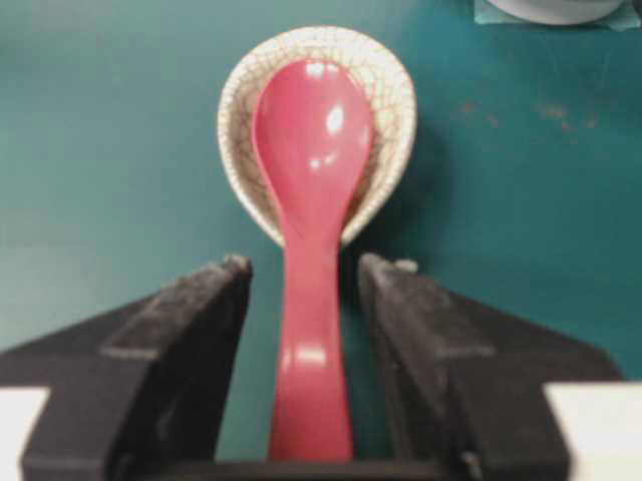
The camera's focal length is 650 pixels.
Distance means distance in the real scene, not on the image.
Could you work out the distance between the spot at pixel (588, 268) and the spot at pixel (621, 195)? Reply in plain English.
They're about 3.2 cm apart.
Estimate how far from the lens the spot at pixel (125, 191) is. Reply in plain English.
Estimated at 22.4 cm.
From this vantage point, how far off is the spot at pixel (519, 303)? Reply in plain English.
Approximately 19.6 cm.
